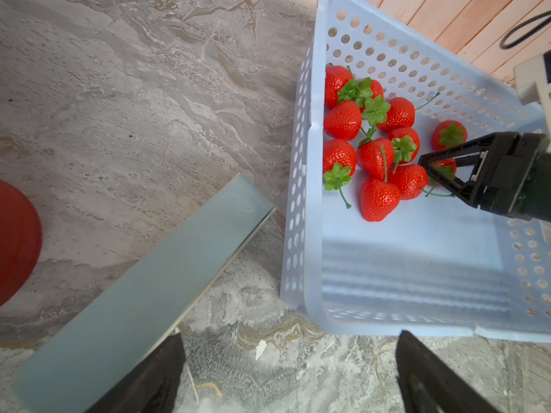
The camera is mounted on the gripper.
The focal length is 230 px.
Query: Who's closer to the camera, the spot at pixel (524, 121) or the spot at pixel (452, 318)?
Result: The spot at pixel (452, 318)
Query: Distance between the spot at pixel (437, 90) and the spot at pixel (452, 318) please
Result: 23.9 cm
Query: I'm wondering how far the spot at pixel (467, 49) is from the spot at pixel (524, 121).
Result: 21.3 cm
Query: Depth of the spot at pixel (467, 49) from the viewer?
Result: 40.8 cm
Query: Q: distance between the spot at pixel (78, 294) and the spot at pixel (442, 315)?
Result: 32.1 cm
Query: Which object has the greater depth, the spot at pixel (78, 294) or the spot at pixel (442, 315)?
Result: The spot at pixel (442, 315)
